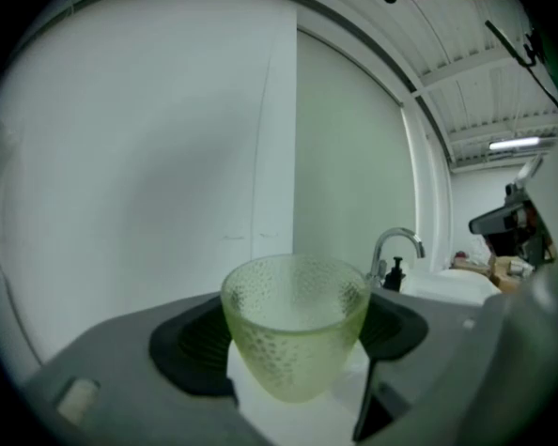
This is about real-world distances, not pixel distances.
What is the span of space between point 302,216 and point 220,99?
54.5 cm

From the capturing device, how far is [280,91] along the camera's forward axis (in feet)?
1.46

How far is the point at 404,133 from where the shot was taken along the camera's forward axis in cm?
128.0

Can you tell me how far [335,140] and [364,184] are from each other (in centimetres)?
34.8

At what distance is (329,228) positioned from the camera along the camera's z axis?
0.70 metres

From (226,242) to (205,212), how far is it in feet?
0.31

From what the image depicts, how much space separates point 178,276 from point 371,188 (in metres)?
1.12

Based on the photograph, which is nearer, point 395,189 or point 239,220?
point 239,220

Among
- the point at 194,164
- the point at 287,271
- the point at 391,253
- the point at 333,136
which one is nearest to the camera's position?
the point at 287,271

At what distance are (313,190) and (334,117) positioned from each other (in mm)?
555

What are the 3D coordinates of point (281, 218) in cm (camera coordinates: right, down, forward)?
(0.7, -1.4, 43.1)

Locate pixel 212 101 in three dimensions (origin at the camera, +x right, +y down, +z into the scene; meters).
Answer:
(-0.211, -0.376, 0.339)

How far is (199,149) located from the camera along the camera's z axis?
1.086ft

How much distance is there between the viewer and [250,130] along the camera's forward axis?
0.39 m

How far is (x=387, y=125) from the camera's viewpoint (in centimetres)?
106.7

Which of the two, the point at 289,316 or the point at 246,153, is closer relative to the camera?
the point at 289,316

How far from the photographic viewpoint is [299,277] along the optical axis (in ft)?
0.34

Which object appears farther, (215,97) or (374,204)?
(374,204)

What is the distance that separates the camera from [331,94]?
743 mm

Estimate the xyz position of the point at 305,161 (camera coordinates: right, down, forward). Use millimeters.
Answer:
(128, -301, 644)

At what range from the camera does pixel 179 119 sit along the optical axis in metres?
0.30

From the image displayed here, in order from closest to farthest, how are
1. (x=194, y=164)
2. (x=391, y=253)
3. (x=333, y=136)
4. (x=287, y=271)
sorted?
(x=287, y=271) → (x=194, y=164) → (x=333, y=136) → (x=391, y=253)

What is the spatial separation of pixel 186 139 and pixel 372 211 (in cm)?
106.2
